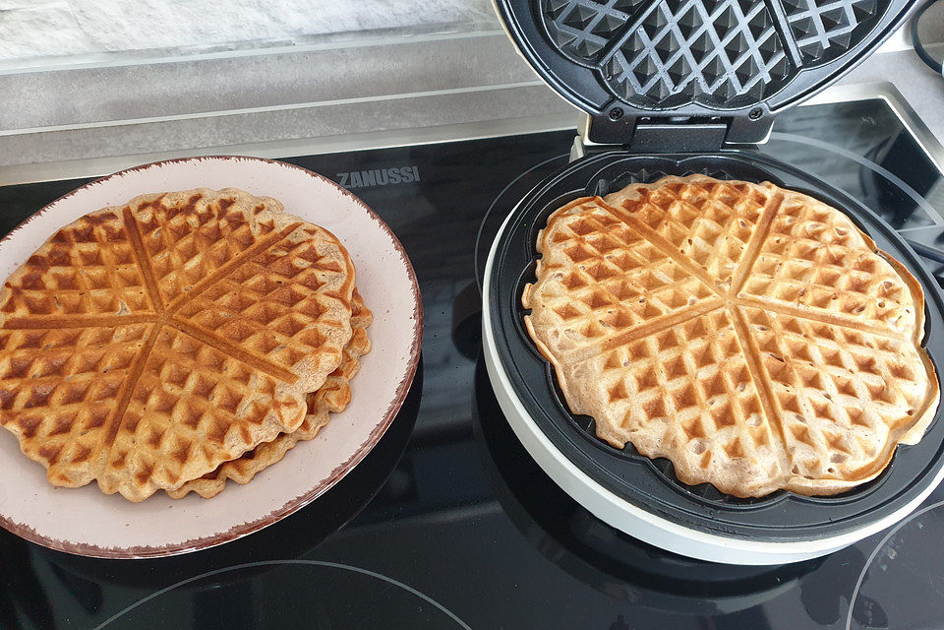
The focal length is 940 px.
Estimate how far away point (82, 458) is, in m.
0.385
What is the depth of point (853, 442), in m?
0.381
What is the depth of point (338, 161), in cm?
53.6
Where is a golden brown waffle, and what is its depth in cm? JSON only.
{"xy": [735, 335], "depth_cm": 41.5}
